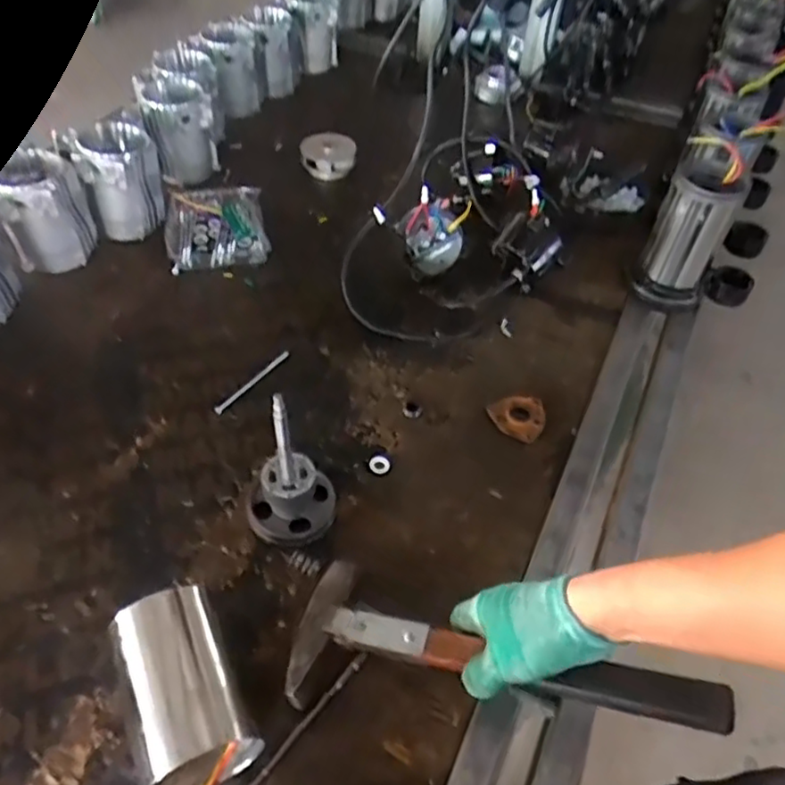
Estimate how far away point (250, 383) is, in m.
0.78
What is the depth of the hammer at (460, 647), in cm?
51.0
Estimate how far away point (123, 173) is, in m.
0.89
